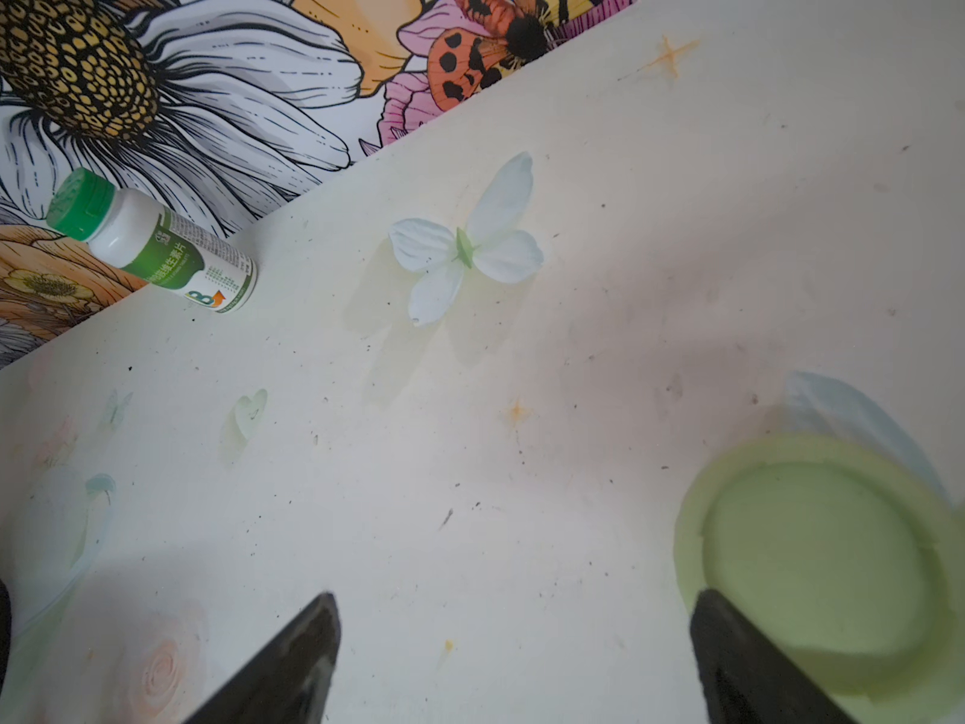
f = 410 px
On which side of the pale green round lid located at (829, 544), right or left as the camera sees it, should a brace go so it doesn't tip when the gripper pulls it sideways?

Left.

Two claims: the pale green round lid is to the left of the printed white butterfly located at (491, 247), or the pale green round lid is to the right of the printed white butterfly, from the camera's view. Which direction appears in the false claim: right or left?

Left.

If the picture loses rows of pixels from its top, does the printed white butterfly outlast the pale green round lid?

No.

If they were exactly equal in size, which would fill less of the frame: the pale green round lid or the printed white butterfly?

The printed white butterfly.

